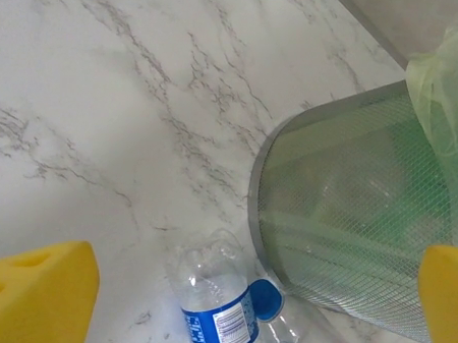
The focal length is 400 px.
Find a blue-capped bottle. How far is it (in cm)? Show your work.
Position in the image: (207, 271)
Edge pixels: (185, 319), (250, 300)
Size in pixels = sqrt((250 - 185)**2 + (319 - 300)**2) = 68 px
Real size ~ 5.2 cm
Distance = focal length * real size / size in pixels = 400 * 5.2 / 68 = 30.6 cm
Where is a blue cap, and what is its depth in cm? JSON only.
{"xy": [268, 299], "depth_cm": 34.6}
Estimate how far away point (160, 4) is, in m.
0.36
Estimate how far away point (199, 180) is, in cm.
36.4
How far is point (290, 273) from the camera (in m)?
0.36
